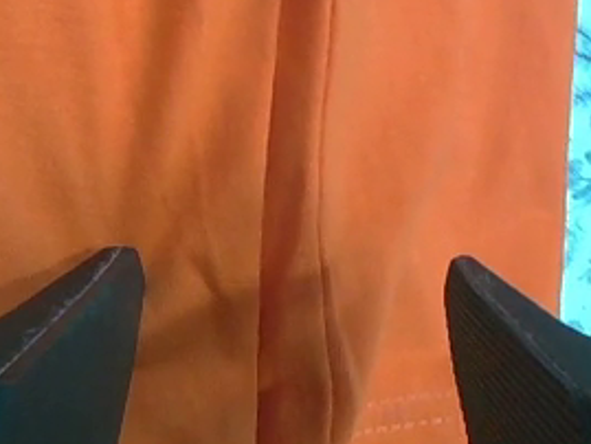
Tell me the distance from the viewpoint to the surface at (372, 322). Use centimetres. 18.6 centimetres
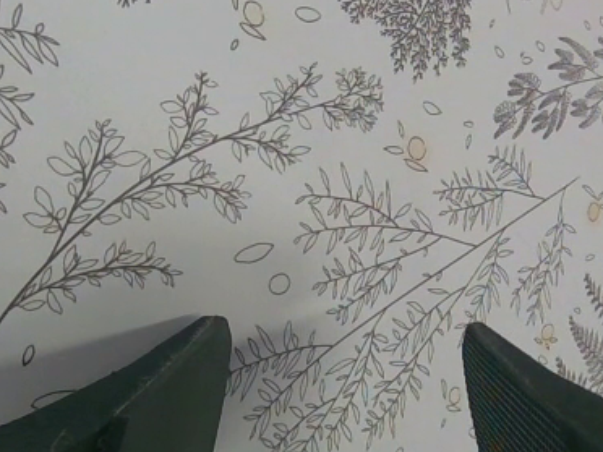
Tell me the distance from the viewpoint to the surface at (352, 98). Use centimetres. 17.6 centimetres
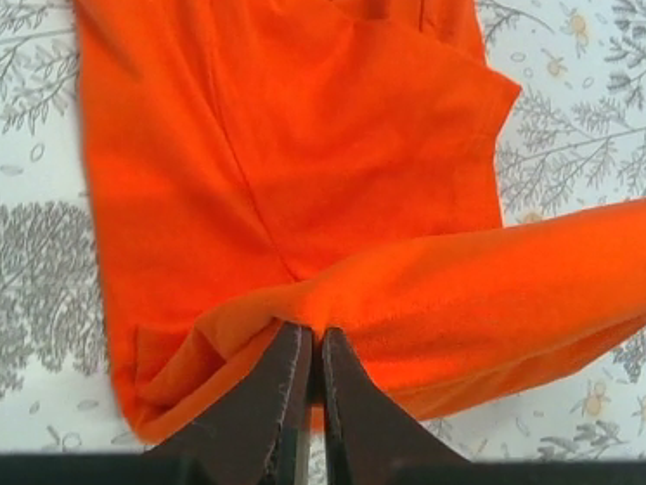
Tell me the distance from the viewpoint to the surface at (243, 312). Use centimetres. 16.9 centimetres
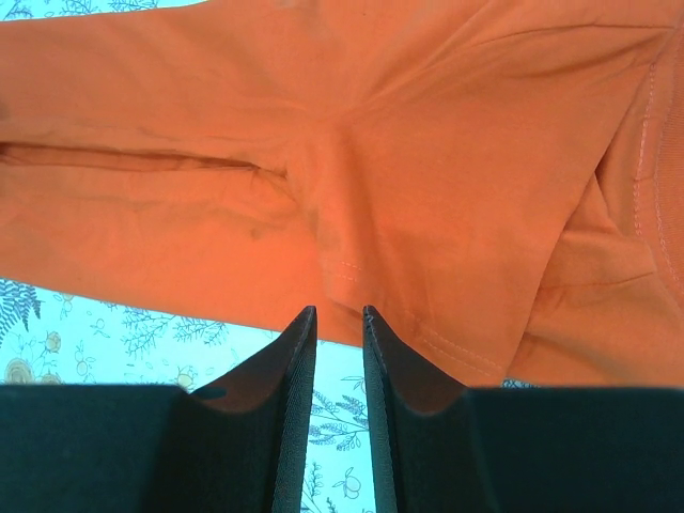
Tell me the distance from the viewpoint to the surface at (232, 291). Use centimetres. 27.3 centimetres
